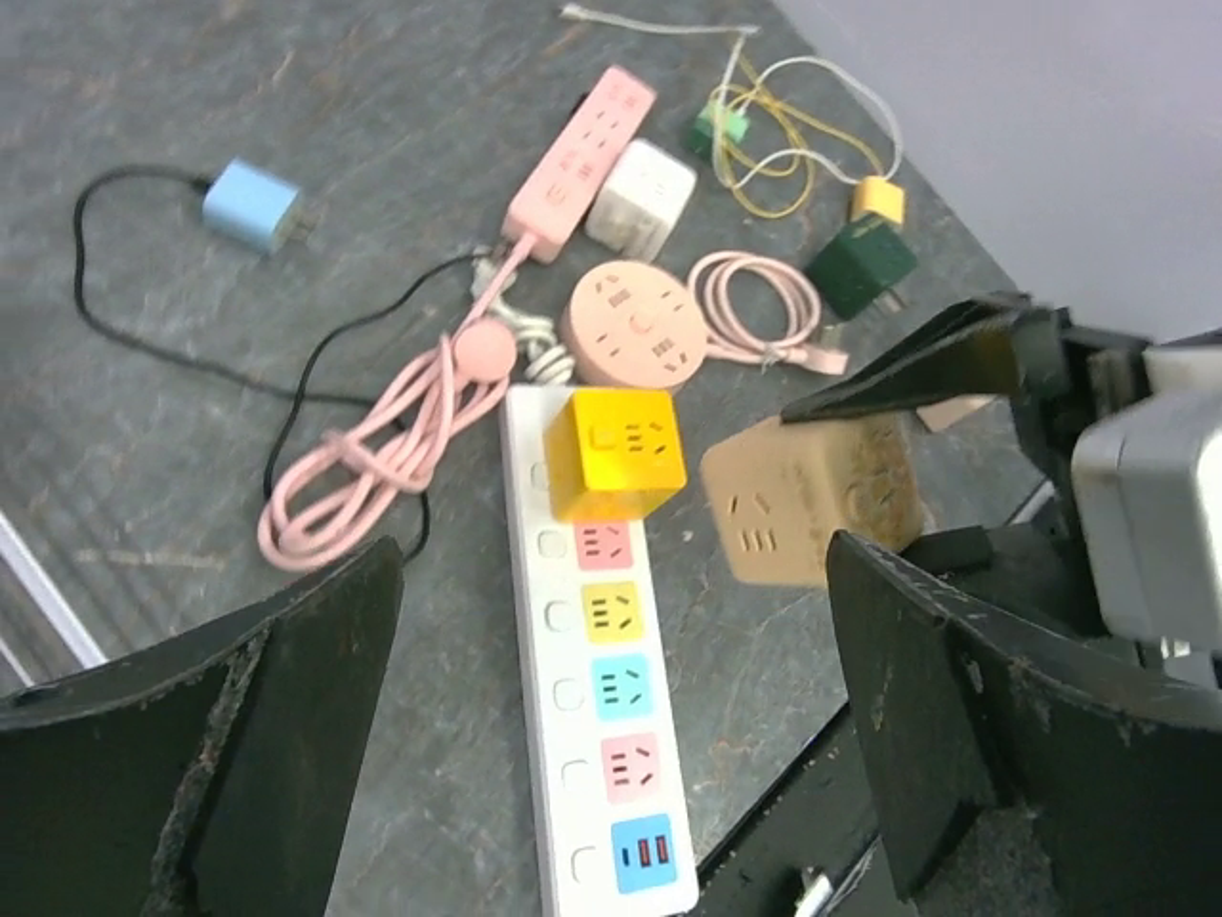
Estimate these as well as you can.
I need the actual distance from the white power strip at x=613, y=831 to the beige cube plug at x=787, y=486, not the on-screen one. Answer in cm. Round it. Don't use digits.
twenty-three centimetres
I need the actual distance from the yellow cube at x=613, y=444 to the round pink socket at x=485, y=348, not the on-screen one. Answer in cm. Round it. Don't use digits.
eleven centimetres
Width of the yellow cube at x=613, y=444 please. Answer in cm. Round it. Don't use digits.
eight centimetres
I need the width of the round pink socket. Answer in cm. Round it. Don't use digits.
four centimetres
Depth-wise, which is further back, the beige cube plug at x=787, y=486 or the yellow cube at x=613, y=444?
the yellow cube
